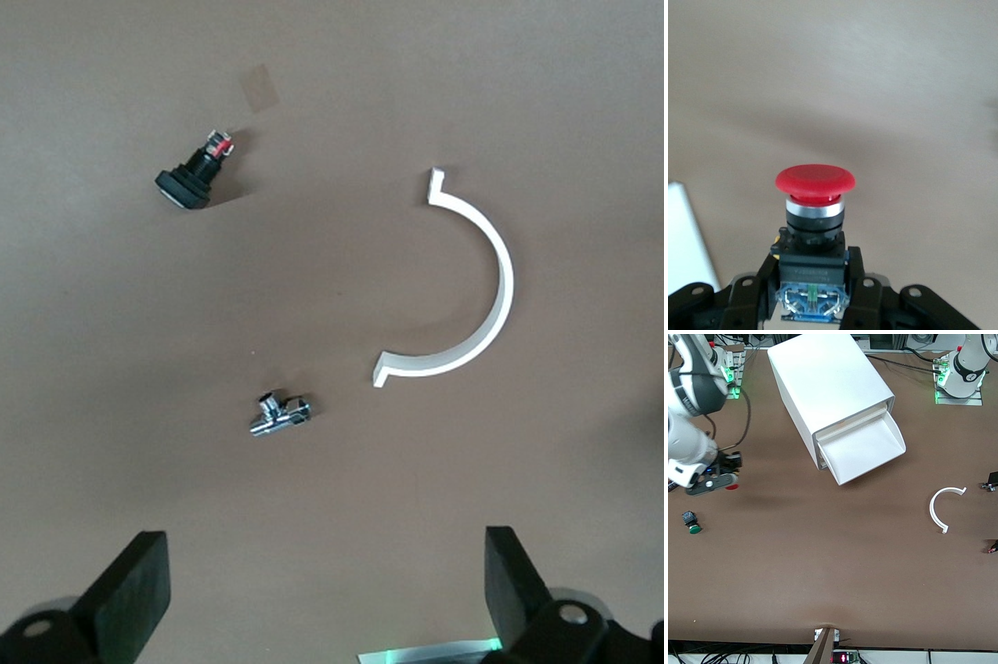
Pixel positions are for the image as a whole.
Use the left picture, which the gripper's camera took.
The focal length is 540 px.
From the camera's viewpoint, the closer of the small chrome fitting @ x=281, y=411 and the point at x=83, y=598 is the point at x=83, y=598.
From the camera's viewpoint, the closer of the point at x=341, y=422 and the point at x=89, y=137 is the point at x=89, y=137.
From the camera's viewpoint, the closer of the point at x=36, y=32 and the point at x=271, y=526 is the point at x=36, y=32.
